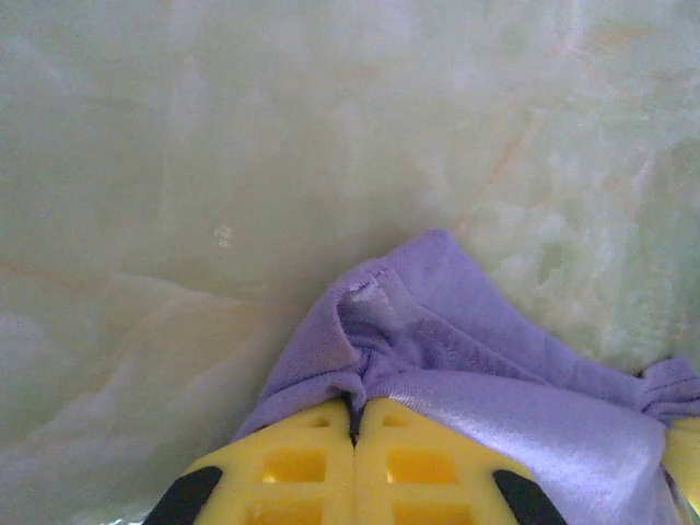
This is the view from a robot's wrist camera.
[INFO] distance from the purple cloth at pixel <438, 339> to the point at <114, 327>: 73 mm
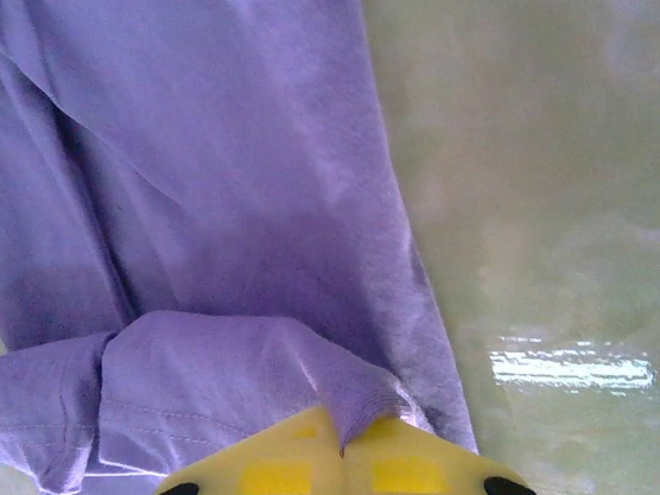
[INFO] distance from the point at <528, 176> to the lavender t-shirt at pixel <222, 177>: 84 mm
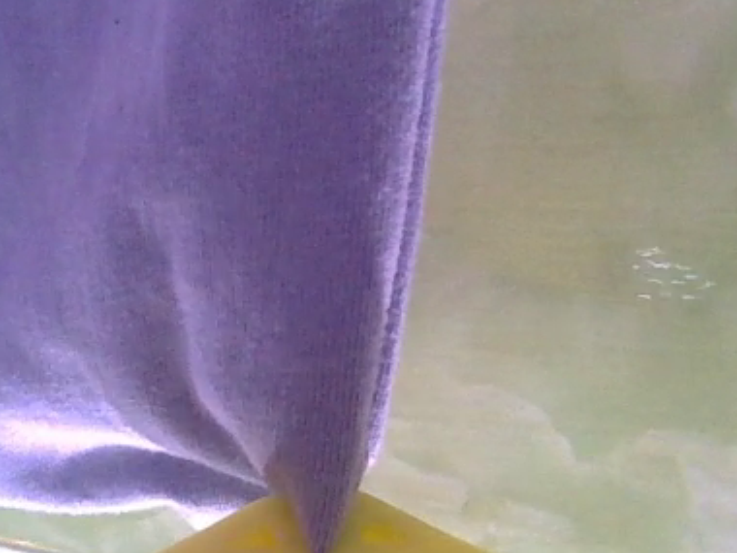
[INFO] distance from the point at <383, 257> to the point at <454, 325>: 32 mm
